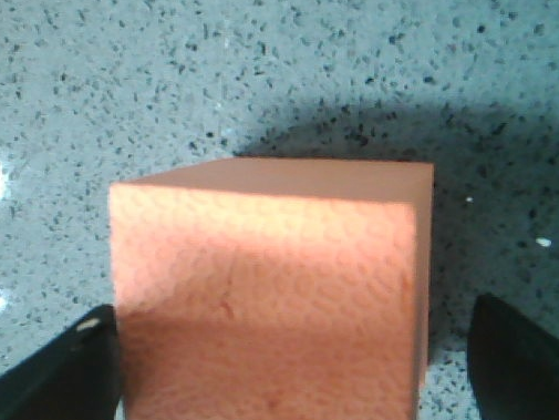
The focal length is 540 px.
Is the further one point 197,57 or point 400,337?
point 197,57

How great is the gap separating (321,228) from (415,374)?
3.3cm

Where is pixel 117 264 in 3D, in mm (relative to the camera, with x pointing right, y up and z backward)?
(-32, -11, -109)

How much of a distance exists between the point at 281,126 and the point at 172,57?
4.0 cm

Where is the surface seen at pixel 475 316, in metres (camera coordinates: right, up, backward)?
(0.040, -0.022, -0.112)

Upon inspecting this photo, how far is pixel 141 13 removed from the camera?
6.53 inches

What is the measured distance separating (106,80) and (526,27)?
12.3 centimetres

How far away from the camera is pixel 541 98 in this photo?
135 mm

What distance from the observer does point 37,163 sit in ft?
0.62

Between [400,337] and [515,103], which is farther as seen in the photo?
[515,103]

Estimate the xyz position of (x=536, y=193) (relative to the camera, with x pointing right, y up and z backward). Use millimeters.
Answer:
(66, 4, -140)

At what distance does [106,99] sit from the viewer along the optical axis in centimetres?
17.5

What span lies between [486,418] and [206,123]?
108 mm

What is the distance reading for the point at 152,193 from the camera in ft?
0.34

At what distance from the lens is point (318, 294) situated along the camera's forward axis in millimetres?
97

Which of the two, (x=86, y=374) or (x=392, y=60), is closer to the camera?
(x=86, y=374)

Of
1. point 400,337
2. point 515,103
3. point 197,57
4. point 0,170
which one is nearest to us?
point 400,337

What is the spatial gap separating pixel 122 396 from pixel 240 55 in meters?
0.10

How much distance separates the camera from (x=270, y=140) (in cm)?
16.0

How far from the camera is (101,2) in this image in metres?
0.17

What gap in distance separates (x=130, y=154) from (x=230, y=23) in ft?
0.17

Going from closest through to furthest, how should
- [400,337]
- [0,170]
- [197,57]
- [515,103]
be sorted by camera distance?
1. [400,337]
2. [515,103]
3. [197,57]
4. [0,170]

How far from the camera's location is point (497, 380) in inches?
3.97
